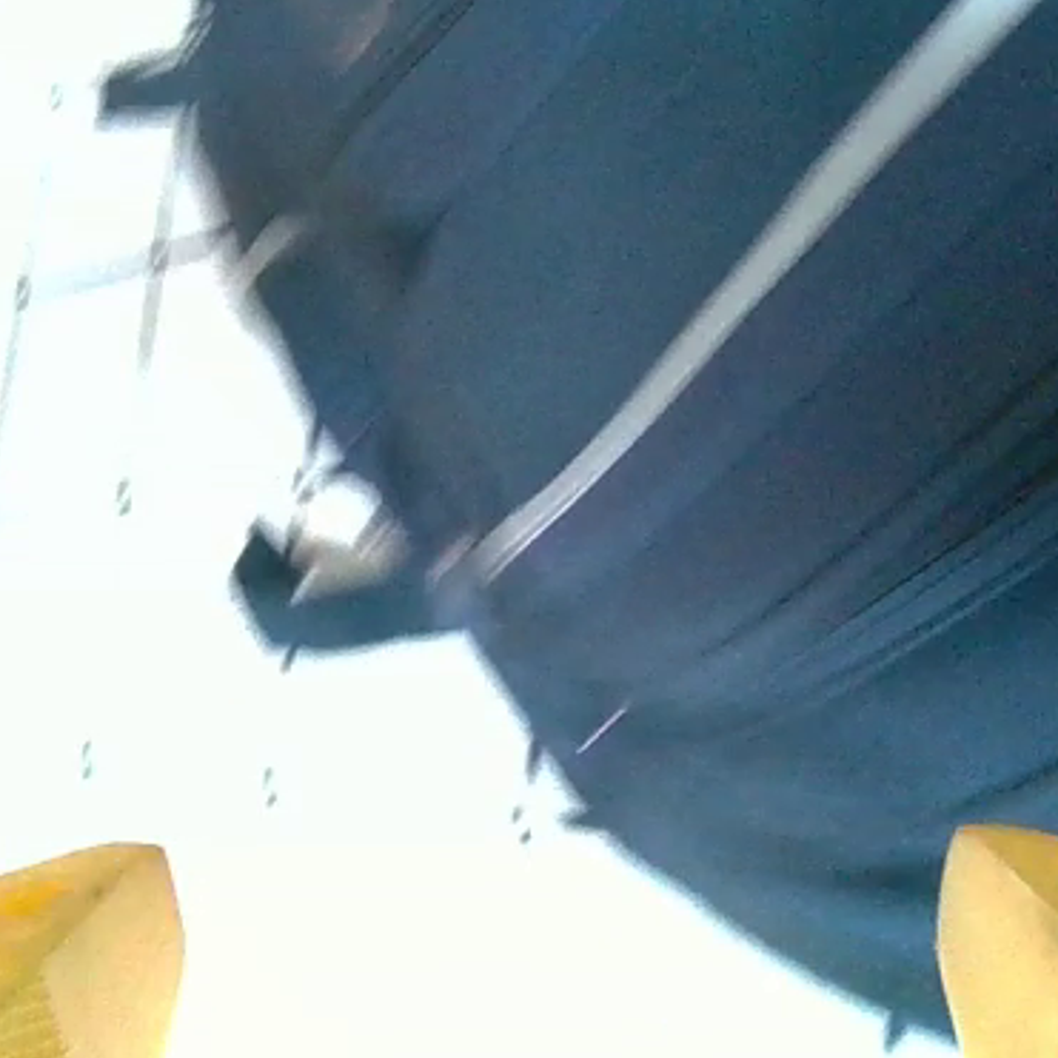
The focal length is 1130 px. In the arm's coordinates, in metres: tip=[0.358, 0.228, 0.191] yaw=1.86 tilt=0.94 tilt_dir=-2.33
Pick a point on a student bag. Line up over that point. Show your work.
Student bag: at (902, 360)
Going straight down, the gripper lands at: (1039, 861)
Error right in the image ≈ 0.011 m, ignoring height (the point only appears left of the landing spot because of the viewpoint)
Error up in the image ≈ 0.073 m
Image right, in the arm's axes = (cos(yaw), sin(yaw)) = (cos(1.86), sin(1.86)) = (-0.285, 0.958)
Image up, in the arm's axes = (-sin(yaw), cos(yaw)) = (-0.958, -0.285)
Move = error right × image right + error up × image up = 0.011 × (-0.285, 0.958) + 0.073 × (-0.958, -0.285) = (-0.073, -0.010) m
Goal = tip + move = (0.358, 0.228) + (-0.073, -0.010) = (0.285, 0.218) m
Distance to move = √((-0.073)² + (-0.010)²) = 0.074 m
Lined up to begin with (within 0.02 m)? 0.074 ≥ 0.02, so no
